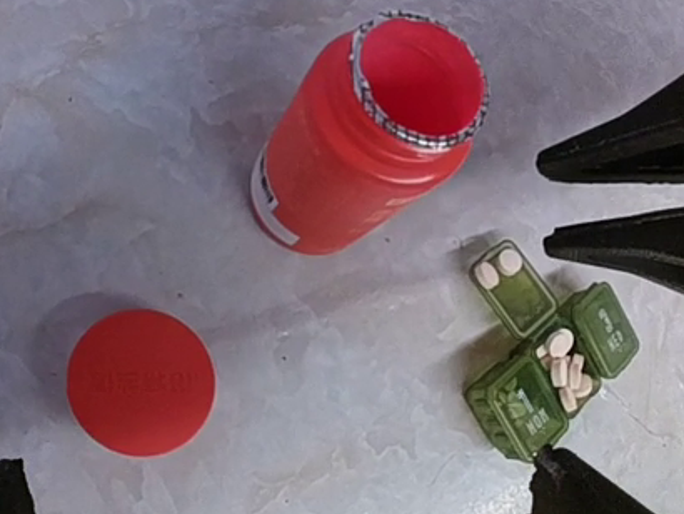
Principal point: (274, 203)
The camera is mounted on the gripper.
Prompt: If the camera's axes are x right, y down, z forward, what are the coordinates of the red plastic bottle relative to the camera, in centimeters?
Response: 2.6, -1.9, 14.4

